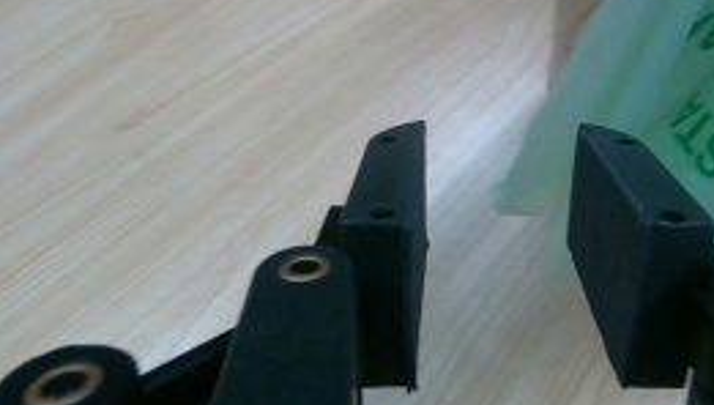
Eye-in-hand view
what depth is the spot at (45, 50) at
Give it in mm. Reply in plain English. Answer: About 304 millimetres from the camera.
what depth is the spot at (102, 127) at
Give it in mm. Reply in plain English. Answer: About 271 millimetres from the camera.
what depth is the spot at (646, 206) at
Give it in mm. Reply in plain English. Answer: About 72 millimetres from the camera.
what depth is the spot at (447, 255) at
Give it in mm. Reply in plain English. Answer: About 213 millimetres from the camera.
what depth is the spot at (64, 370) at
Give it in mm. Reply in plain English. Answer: About 65 millimetres from the camera.
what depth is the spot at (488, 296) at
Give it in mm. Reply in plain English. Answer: About 202 millimetres from the camera.
